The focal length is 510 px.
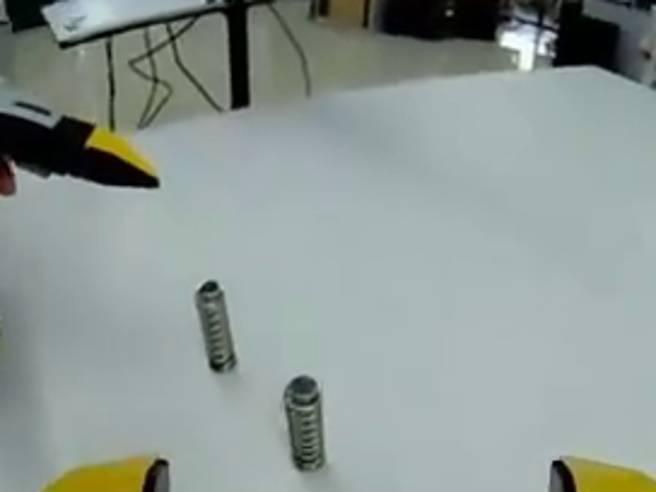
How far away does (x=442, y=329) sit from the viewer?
1.027ft

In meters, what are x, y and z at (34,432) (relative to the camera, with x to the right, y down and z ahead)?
(-0.162, 0.103, 0.236)

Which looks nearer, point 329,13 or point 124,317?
point 124,317

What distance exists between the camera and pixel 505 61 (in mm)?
3760

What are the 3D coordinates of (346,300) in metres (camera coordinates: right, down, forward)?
(0.012, 0.036, 0.338)

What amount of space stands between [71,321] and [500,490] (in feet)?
0.926

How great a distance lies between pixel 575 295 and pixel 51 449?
351 mm

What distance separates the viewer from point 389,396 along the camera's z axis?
267 mm

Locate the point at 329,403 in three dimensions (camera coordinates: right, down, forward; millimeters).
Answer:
(0, 84, 264)

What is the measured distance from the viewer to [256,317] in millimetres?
323

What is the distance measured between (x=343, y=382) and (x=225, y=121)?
43.8 cm

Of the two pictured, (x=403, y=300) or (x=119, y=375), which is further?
(x=403, y=300)

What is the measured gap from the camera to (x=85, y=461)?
0.735 feet

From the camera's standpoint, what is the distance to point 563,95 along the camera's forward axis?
2.520 ft

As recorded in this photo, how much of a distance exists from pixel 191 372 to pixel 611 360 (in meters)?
0.257

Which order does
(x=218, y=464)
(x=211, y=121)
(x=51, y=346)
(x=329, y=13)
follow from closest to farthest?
1. (x=218, y=464)
2. (x=51, y=346)
3. (x=211, y=121)
4. (x=329, y=13)

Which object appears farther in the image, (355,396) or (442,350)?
(442,350)

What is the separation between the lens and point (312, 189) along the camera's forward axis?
1.540ft

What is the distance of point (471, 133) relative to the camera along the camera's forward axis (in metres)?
0.594

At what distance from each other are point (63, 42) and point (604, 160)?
0.651 m

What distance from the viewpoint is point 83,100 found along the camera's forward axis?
259.2 cm

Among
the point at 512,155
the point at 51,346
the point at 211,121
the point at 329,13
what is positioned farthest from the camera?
the point at 329,13

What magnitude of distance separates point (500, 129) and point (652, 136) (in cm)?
26.4
